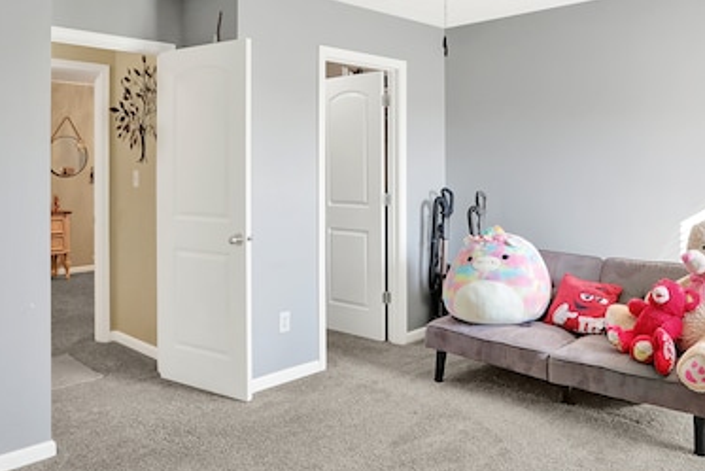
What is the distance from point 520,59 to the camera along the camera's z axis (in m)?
4.57

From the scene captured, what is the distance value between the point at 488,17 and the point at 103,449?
12.2 ft

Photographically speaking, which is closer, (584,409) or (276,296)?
(584,409)

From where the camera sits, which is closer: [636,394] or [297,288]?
[636,394]

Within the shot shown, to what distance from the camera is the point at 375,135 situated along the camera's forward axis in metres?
4.90

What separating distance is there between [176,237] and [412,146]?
6.19 feet

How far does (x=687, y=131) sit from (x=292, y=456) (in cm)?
293

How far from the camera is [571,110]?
4.31 meters

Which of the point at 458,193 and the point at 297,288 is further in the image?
the point at 458,193

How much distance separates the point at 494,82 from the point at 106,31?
2.69 m

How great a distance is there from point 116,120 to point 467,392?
3251 millimetres

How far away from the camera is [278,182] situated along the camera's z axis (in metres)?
4.08

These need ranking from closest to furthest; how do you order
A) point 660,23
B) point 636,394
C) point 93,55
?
point 636,394
point 660,23
point 93,55

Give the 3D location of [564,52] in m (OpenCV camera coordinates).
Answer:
(1.49, -1.29, 4.31)

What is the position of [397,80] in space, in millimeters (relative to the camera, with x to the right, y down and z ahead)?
(348, -1174, 4760)

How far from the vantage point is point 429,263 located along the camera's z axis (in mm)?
5076

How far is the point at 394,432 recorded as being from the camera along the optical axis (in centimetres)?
332

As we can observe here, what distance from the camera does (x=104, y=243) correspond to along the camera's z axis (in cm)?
517

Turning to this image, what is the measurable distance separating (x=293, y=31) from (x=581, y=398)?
111 inches

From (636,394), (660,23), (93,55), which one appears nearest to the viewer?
(636,394)

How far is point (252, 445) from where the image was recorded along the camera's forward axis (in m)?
3.24

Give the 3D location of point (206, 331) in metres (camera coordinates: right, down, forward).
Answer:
(-0.84, 0.55, 3.96)

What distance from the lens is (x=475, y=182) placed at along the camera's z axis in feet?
16.4
